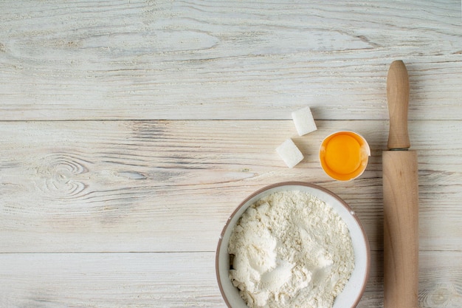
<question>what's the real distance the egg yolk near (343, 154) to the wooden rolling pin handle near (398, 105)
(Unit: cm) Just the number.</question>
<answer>6.3</answer>
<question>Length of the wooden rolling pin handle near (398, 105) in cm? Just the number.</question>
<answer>7.6</answer>
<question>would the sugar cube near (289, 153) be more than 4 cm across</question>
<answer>No</answer>
